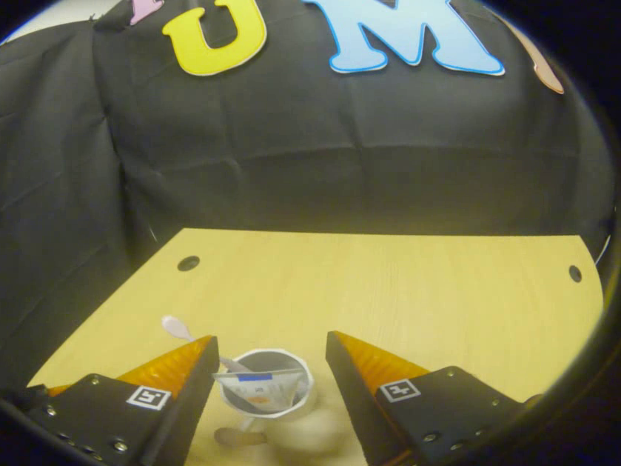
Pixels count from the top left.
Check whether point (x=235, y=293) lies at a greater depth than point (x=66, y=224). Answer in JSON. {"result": false}
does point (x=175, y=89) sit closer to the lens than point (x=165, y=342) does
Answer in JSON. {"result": false}
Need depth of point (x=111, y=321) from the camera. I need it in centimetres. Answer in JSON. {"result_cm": 31.1}
